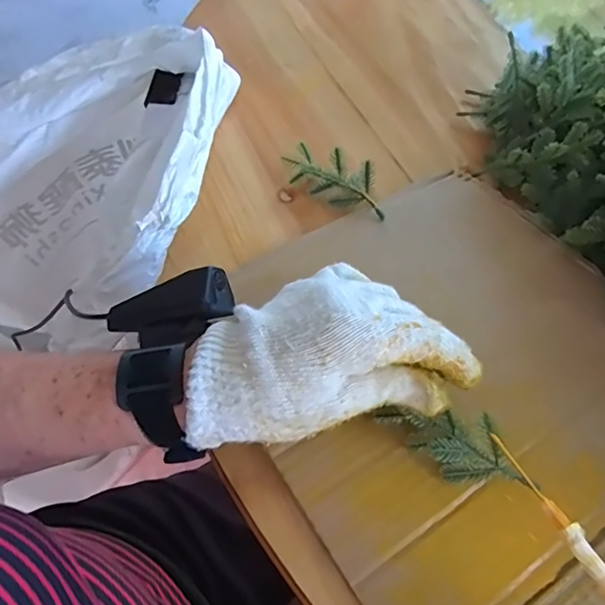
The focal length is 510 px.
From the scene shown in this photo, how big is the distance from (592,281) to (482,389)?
0.117 m

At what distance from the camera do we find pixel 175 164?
0.350 meters

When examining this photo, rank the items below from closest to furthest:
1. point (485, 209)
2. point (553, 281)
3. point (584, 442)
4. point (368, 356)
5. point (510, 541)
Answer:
point (368, 356)
point (510, 541)
point (584, 442)
point (553, 281)
point (485, 209)

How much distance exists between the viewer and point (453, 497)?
27.5 centimetres

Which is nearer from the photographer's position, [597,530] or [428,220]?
[597,530]

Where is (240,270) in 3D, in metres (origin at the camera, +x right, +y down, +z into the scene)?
(-0.043, -0.022, 0.355)

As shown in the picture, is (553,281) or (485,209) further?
(485,209)

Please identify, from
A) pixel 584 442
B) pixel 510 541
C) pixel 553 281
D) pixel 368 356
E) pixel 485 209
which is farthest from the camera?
pixel 485 209

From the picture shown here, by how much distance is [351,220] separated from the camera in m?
0.384

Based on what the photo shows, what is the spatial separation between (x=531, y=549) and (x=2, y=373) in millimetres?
290

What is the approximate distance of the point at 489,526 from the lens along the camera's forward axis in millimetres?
267

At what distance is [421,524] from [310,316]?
128 millimetres

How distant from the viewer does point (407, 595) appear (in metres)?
0.251

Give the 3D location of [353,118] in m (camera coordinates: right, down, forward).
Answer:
(0.046, -0.163, 0.455)

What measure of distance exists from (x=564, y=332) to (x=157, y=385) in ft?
0.822

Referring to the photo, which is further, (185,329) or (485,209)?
(485,209)

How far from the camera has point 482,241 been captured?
368mm

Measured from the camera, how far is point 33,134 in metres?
0.468

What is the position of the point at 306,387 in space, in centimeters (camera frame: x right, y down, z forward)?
(0.2, 3.9, 23.4)

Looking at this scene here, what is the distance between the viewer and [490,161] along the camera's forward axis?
416 millimetres

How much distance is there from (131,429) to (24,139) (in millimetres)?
343

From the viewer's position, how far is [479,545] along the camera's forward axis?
10.33 inches

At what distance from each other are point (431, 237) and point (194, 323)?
0.187 meters
